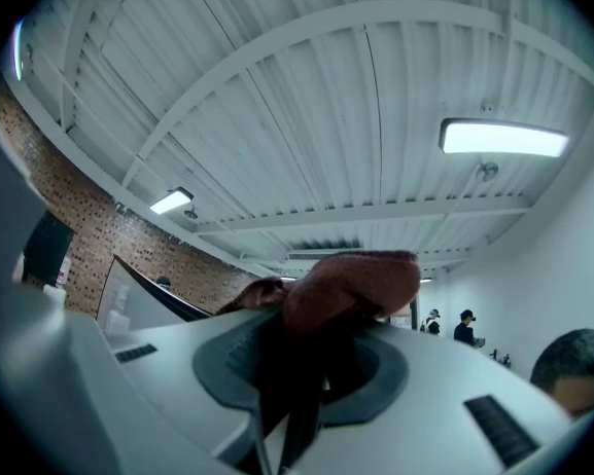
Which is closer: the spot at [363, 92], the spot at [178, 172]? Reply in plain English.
Looks like the spot at [363, 92].
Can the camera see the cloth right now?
Yep.
